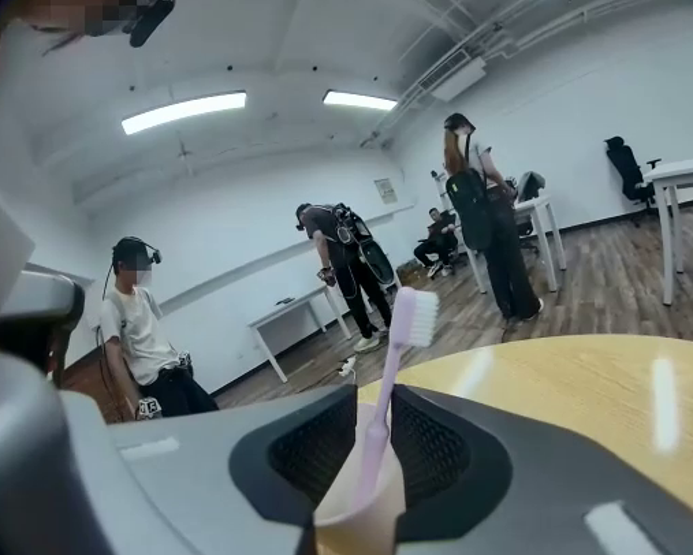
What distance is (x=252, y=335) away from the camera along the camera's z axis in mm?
2819

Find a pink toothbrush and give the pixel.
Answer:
(403, 317)

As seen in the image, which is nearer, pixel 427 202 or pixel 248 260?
pixel 248 260

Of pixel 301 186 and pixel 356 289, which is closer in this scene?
pixel 356 289

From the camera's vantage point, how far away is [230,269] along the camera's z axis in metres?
2.788

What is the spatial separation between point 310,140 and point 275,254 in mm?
1993

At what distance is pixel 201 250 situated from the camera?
2.646m

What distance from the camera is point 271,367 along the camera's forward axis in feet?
8.694

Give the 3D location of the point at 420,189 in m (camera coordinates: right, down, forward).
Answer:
(1.519, -1.896, 4.048)

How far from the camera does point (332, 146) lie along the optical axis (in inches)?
145.46

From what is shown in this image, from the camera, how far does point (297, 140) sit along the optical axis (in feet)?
10.020

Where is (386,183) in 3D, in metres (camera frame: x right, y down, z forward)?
(0.798, -1.994, 4.147)

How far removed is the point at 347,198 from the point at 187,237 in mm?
2635

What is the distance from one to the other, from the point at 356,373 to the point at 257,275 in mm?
2127

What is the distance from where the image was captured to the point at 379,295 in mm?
1968

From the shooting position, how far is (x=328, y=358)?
211.3 cm

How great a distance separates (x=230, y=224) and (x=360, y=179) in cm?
246.2

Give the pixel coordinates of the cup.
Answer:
[353,520]
